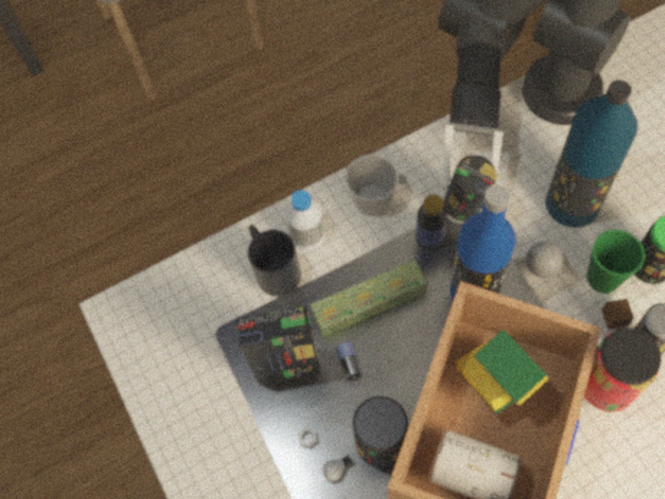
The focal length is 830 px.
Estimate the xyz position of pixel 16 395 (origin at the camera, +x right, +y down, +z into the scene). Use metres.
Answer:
(-0.832, 0.386, 2.220)

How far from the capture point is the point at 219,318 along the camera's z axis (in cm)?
129.3

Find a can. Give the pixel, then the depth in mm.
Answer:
(380, 430), 1091 mm

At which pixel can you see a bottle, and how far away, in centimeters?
(592, 156), 113.7 centimeters

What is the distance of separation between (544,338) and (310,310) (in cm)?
35.3

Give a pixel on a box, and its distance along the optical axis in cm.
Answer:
(279, 345), 110.6 cm

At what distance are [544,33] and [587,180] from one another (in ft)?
0.818

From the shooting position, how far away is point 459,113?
1.282 meters

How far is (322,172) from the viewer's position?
2460 mm

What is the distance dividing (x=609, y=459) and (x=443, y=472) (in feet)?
0.820

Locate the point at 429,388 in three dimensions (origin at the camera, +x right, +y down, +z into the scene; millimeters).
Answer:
(128, 184, 1101)

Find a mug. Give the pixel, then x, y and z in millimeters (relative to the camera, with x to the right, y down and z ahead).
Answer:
(274, 257), at (-92, 12, 1326)

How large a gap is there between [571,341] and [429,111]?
4.827 ft

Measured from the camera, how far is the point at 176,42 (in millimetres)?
2704

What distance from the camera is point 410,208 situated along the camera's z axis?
4.448 ft

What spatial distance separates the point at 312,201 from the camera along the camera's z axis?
49.38 inches

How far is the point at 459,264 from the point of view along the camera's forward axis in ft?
3.816

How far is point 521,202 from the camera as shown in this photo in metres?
1.348
